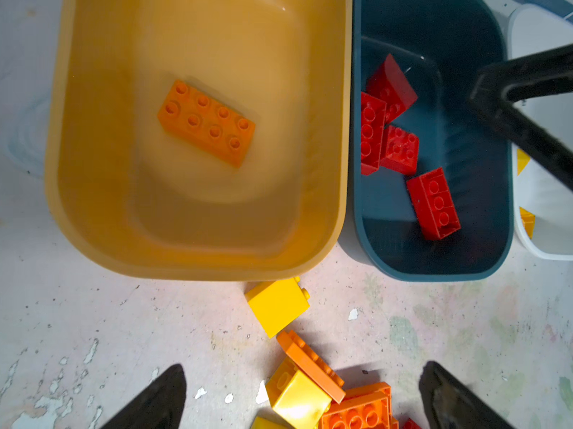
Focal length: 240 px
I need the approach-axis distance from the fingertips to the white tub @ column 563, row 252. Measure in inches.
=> 6.2
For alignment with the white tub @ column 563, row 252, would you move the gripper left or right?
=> right
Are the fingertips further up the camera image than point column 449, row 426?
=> yes
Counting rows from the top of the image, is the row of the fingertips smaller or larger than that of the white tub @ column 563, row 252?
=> larger
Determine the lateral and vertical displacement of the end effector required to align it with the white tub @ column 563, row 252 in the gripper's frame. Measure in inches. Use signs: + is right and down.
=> 11.1, 1.8
